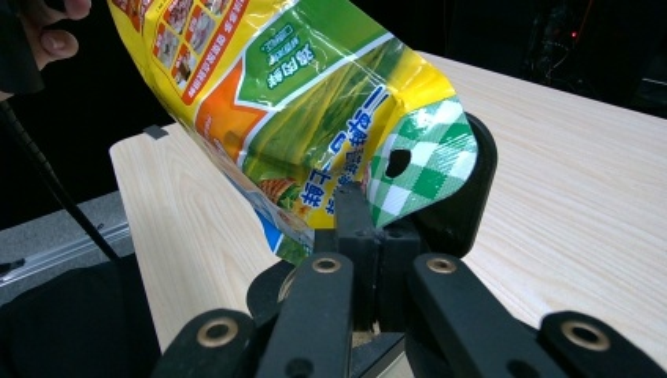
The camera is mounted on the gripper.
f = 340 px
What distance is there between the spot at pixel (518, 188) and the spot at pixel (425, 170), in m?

0.300

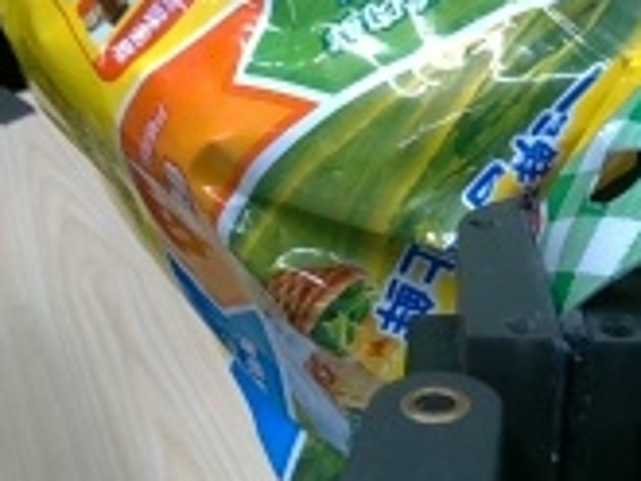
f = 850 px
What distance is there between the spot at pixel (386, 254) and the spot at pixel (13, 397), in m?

0.245

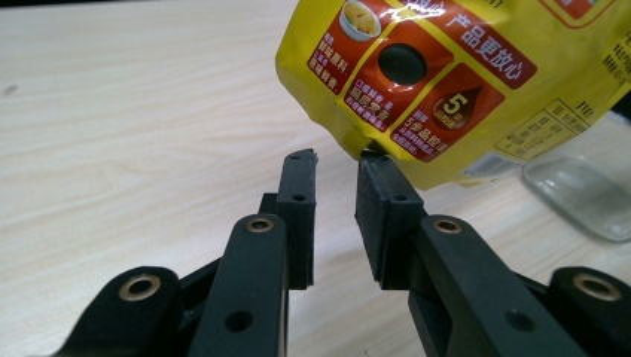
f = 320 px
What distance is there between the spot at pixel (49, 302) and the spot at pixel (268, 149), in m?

0.142

